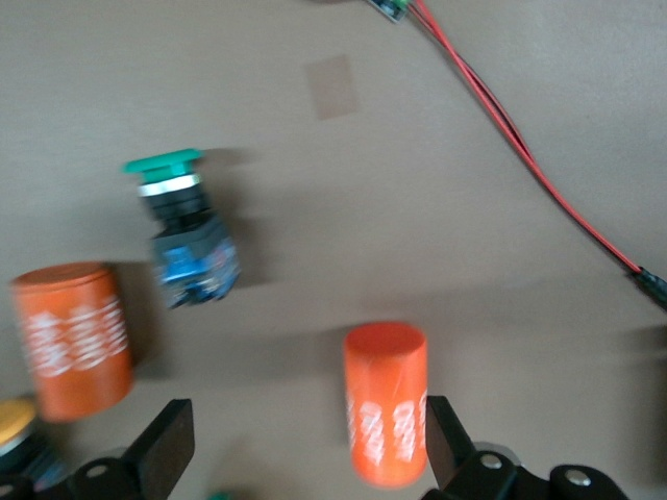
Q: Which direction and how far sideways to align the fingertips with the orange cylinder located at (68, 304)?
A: 0.132 metres to the left
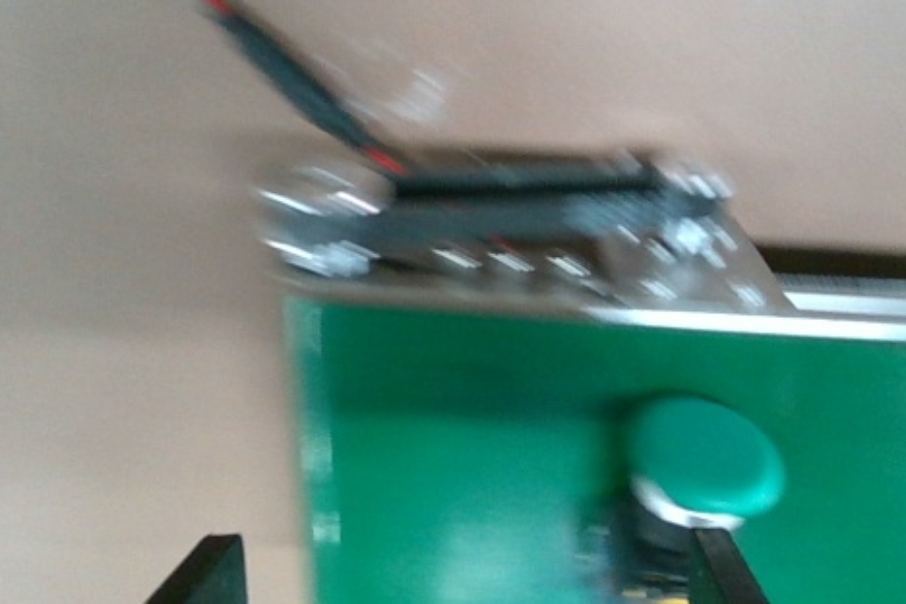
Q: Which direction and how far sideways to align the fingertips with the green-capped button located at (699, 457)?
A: 0.058 metres to the right
